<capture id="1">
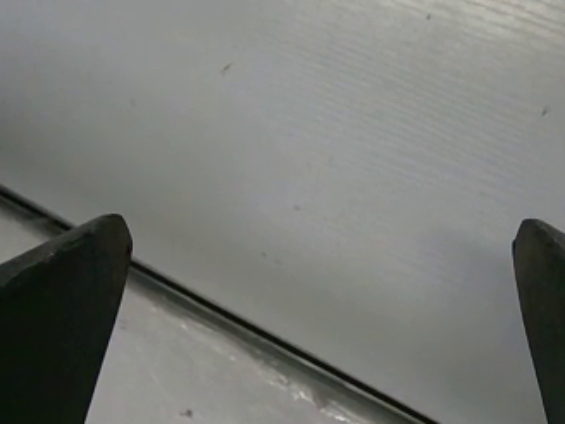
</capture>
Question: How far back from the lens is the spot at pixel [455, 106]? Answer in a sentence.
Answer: In camera coordinates, the spot at pixel [455, 106] has a depth of 26.3 centimeters.

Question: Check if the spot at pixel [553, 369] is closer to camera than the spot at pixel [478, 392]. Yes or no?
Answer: Yes.

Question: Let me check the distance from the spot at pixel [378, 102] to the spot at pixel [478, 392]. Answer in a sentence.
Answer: distance from the spot at pixel [378, 102] to the spot at pixel [478, 392] is roughly 12.6 centimeters

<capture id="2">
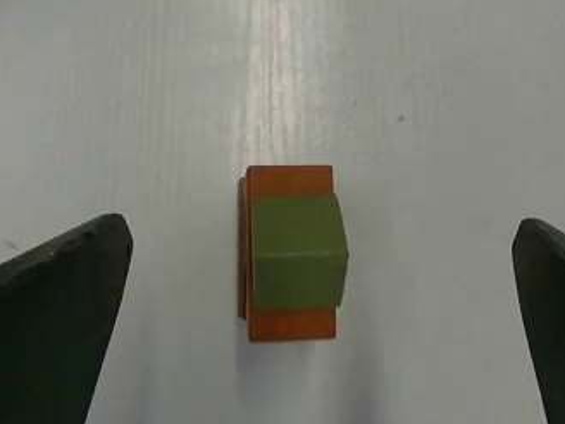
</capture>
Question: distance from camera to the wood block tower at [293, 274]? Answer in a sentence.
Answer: The depth of the wood block tower at [293, 274] is 22.0 centimeters.

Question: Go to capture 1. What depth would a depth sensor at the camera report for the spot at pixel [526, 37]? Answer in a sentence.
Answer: The spot at pixel [526, 37] sits 24.5 centimeters from the camera.

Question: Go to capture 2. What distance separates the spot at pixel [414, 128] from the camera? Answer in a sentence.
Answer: The depth of the spot at pixel [414, 128] is 31.1 centimeters.

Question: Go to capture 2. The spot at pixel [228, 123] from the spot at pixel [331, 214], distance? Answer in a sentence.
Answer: The spot at pixel [331, 214] lies at a distance from the spot at pixel [228, 123] of about 9.7 centimeters.

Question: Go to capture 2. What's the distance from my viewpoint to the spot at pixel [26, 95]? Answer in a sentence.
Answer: The range from the camera to the spot at pixel [26, 95] is 30.1 centimeters.

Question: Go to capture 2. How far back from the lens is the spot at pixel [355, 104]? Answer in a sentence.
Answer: The camera sees the spot at pixel [355, 104] at a depth of 31.0 centimeters.

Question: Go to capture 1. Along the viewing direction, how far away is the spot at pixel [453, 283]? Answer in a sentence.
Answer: The distance between the lens and the spot at pixel [453, 283] is 27.5 centimeters.

